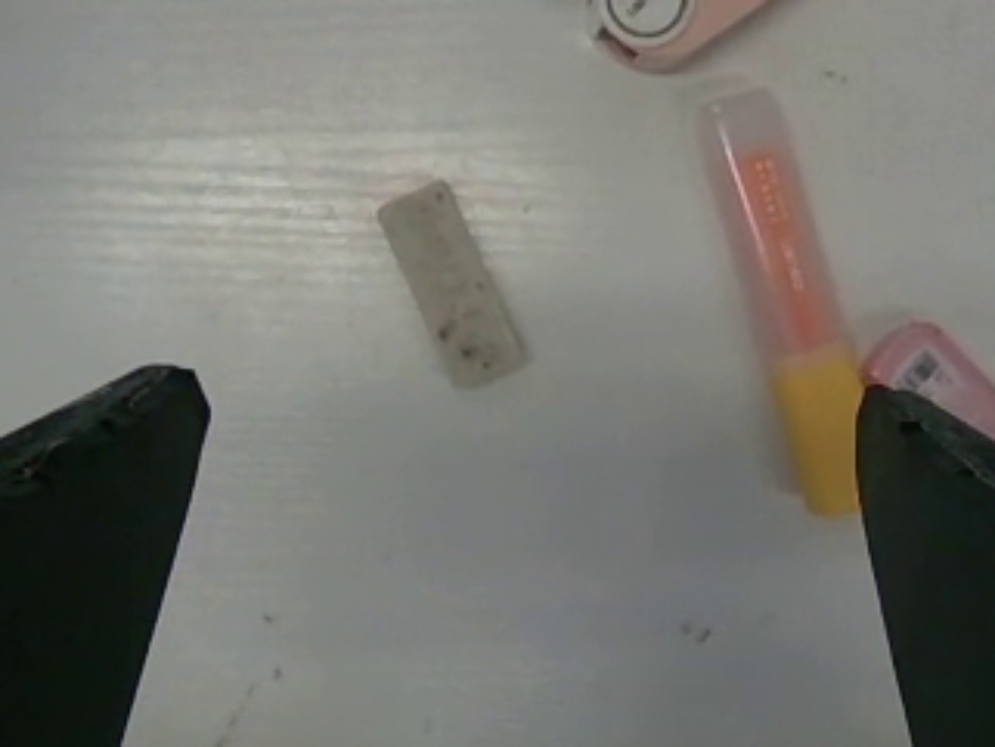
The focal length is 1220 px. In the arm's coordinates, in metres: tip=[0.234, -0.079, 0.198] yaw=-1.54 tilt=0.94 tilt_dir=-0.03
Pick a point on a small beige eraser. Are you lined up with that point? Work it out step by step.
Small beige eraser: at (463, 311)
Where the gripper would land if lowered vertically: (495, 365)
Offset right in the picture ≈ -0.009 m
Offset up in the picture ≈ 0.015 m
Picture right, in the arm's axes = (cos(yaw), sin(yaw)) = (cos(-1.54), sin(-1.54)) = (0.031, -1.000)
Picture up, in the arm's axes = (-sin(yaw), cos(yaw)) = (1.000, 0.031)
Move = offset right · picture right + offset up · picture up = -0.009 · (0.031, -1.000) + 0.015 · (1.000, 0.031) = (0.015, 0.009) m
Target = tip + move = (0.234, -0.079) + (0.015, 0.009) = (0.249, -0.070) m
Distance to move = √(0.015² + 0.009²) = 0.017 m
Lined up (within 0.02 m)? 0.017 < 0.02, so yes
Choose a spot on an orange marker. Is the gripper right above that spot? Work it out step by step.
Orange marker: at (745, 141)
Where the gripper would land if lowered vertically: (495, 365)
Offset right in the picture ≈ 0.067 m
Offset up in the picture ≈ 0.062 m
Picture right, in the arm's axes = (cos(yaw), sin(yaw)) = (cos(-1.54), sin(-1.54)) = (0.031, -1.000)
Picture up, in the arm's axes = (-sin(yaw), cos(yaw)) = (1.000, 0.031)
Move = offset right · picture right + offset up · picture up = 0.067 · (0.031, -1.000) + 0.062 · (1.000, 0.031) = (0.064, -0.065) m
Target = tip + move = (0.234, -0.079) + (0.064, -0.065) = (0.298, -0.144) m
Distance to move = √(0.064² + (-0.065)²) = 0.091 m
Lined up (within 0.02 m)? 0.091 ≥ 0.02, so no
